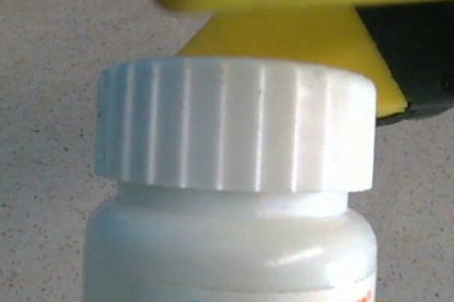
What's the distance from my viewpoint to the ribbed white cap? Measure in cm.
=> about 5.2 cm
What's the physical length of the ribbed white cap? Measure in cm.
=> about 3.7 cm
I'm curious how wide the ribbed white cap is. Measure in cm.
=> about 1.5 cm
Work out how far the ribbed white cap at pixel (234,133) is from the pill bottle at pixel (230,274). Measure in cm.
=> about 1.5 cm
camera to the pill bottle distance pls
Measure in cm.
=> about 5.1 cm
